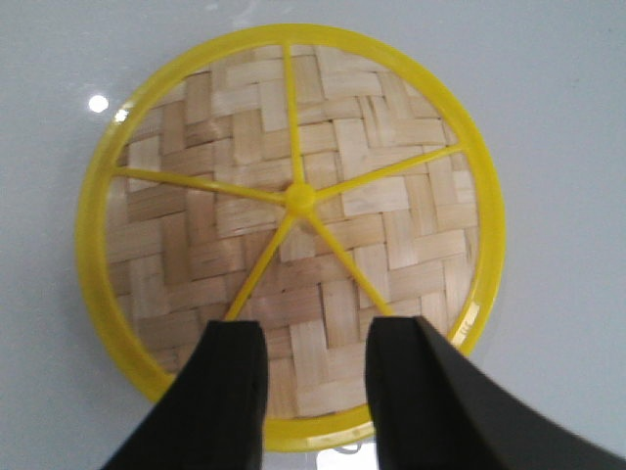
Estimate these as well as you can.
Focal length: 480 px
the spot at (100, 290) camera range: 23.1 centimetres
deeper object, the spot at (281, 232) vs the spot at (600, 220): The spot at (600, 220)
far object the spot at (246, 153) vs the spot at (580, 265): The spot at (580, 265)
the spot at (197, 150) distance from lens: 24.0 centimetres
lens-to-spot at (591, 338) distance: 26.7 centimetres
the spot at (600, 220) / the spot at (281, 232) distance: 19.2 centimetres
